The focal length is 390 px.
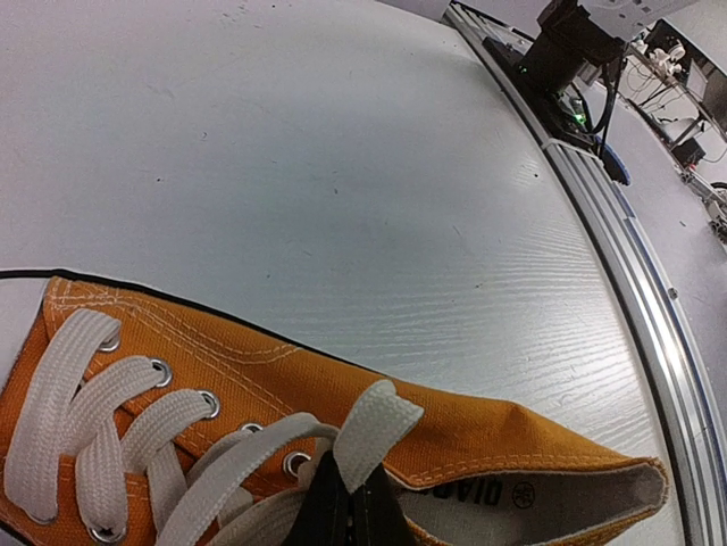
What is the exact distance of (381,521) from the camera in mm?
61

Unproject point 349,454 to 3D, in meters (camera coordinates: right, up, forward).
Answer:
(-0.001, -0.042, 0.080)

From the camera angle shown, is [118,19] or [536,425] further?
[118,19]

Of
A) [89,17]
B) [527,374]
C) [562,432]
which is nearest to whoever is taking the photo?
[562,432]

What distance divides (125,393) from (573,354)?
22.4cm

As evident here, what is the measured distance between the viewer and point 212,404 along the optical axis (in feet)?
0.307

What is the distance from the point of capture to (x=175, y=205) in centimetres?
16.3

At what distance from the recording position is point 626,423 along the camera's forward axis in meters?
0.189

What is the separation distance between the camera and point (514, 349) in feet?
0.615

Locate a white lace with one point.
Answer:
[369, 423]

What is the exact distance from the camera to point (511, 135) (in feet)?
1.057

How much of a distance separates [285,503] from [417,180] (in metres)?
0.197

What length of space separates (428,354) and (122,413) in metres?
0.127

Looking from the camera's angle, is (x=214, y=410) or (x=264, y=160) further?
(x=264, y=160)

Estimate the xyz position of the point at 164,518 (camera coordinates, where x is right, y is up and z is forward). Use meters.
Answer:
(-0.045, -0.060, 0.071)

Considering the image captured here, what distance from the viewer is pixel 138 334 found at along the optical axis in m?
0.094

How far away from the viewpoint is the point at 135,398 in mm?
83

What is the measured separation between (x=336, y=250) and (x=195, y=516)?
132 mm
